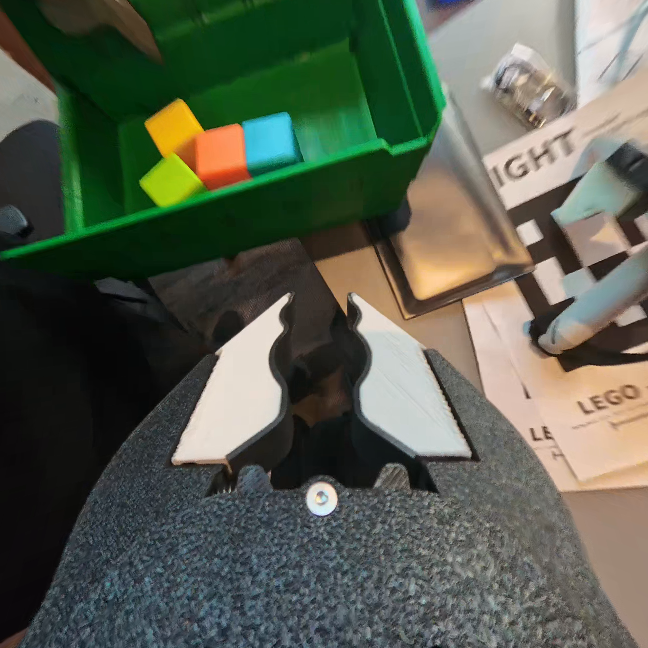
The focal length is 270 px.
### From where this photo was taken, how far away is point column 188, row 421, in cm? Answer in a sentence.
It's about 7.0cm away.

### From where this photo was taken, how far away is point column 99, row 332, in cm? Tell me briefly.
Somewhere near 26.1cm.

### Let me know whether point column 504, row 307 is farther from the camera than 10cm. True or false?
true

### Which sits in front relative to the camera, point column 524, row 308 or point column 261, row 317? Answer in a sentence.
That's point column 261, row 317.

### Looking at this photo, what's the depth of point column 242, row 457, in cm? Tell me briefly.
Looks like 6.3cm.

### Measure point column 261, row 317 to point column 242, row 457, straight line. In cm, please. Tell me briefly.
Approximately 6.1cm.

### What is the direct line distance between point column 188, row 421 and point column 99, row 332, in cm? Tell me briefly.
~26.3cm

